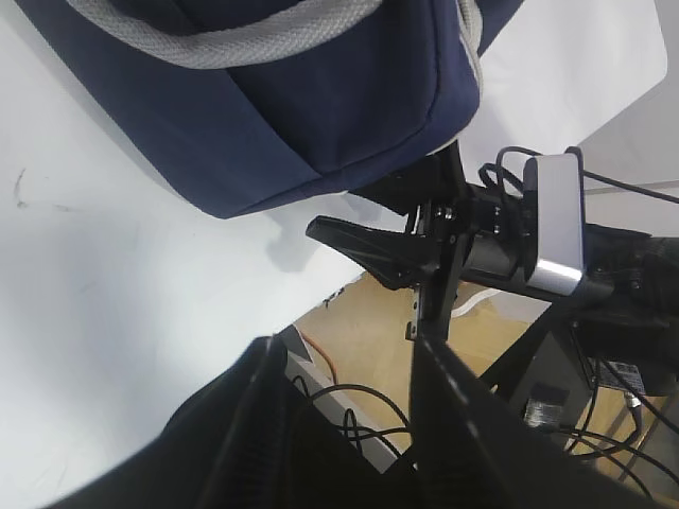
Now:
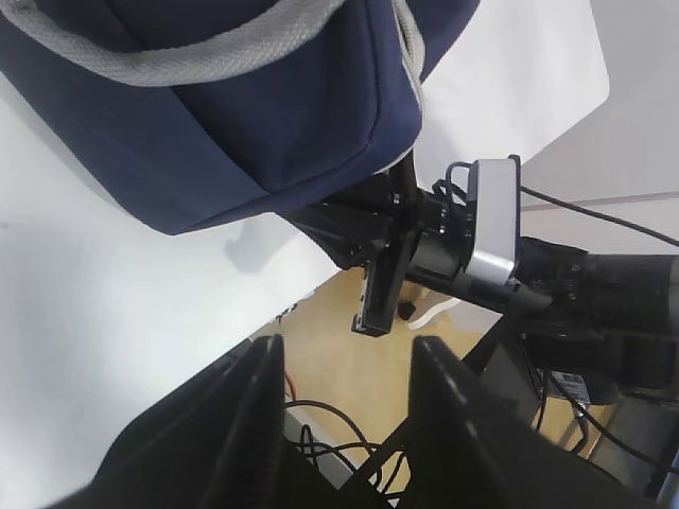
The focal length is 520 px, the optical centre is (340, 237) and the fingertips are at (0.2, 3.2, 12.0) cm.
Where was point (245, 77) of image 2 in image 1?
[301, 57]
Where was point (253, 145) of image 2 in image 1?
[306, 128]
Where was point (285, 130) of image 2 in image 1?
[340, 111]
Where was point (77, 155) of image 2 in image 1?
[133, 139]
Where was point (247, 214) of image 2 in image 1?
[298, 197]
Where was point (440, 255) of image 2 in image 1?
[495, 254]
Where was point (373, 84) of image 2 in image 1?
[433, 59]
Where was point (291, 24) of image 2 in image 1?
[348, 0]
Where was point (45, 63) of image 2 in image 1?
[105, 47]
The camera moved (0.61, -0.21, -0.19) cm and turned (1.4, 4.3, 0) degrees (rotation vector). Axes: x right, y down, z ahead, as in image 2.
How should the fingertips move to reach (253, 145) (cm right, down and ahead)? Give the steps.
In image 1: (306, 128)
Lens distortion: small
Without the rotation = (306, 128) rotated by (-1.4, -4.3, 0) degrees = (267, 140)
Shift in x = 267 - 253 = 14 px
Pixels from centre = 267 - 340 = -73 px
Depth = (focal length · move right - pixels from centre · move ahead) / shift = (520 · 0.61 - (-73) · (-0.19)) / 14 = (317.2 - 13.87) / 14 = 303.33 / 14 = 21.7 cm
Right of the camera = (x - centre x) · depth / focal length = (253 - 340) · 21.7 / 520 = -3.6 cm
Down from the camera = (y - centre y) · depth / focal length = (145 - 237) · 21.7 / 520 = -3.8 cm
Offset = (right, down, depth) - fingertips = (-3.6, -3.8, 21.7) - (0.2, 3.2, 12.0) = (-3.8, -7.0, 9.7) cm
If I closed now, would that point be between the fingertips? no
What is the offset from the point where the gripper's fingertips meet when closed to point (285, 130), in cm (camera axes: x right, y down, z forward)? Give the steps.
In image 1: (340, 111)
Lens distortion: small
Without the rotation = (340, 111) rotated by (-1.4, -4.3, 0) degrees = (301, 124)
Shift in x = 301 - 285 = 16 px
Pixels from centre = 301 - 340 = -39 px
Depth = (focal length · move right - pixels from centre · move ahead) / shift = (520 · 0.61 - (-39) · (-0.19)) / 16 = (317.2 - 7.41) / 16 = 309.79 / 16 = 19.4 cm
Right of the camera = (x - centre x) · depth / focal length = (285 - 340) · 19.4 / 520 = -2.1 cm
Down from the camera = (y - centre y) · depth / focal length = (130 - 237) · 19.4 / 520 = -4.0 cm
Offset = (right, down, depth) - fingertips = (-2.1, -4.0, 19.4) - (0.2, 3.2, 12.0) = (-2.3, -7.2, 7.4) cm
If I closed now, would that point be between the fingertips? no
